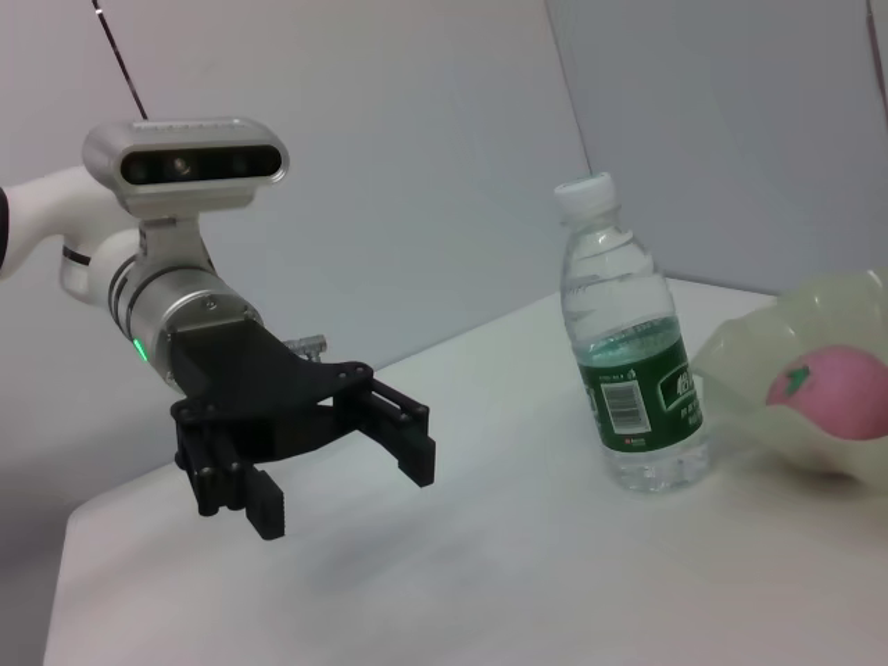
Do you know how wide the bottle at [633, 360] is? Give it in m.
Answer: Just about 0.058 m.
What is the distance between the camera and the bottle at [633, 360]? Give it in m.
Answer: 0.449 m from the camera.
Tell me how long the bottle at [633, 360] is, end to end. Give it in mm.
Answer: I'd say 179 mm.
